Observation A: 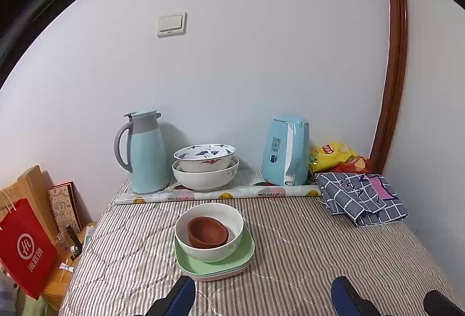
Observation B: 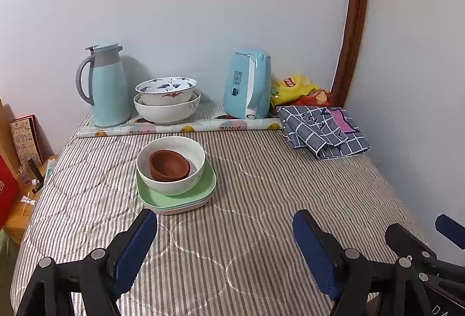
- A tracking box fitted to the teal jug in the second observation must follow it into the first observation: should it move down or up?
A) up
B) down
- B)
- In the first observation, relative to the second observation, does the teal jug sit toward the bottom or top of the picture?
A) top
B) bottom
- B)
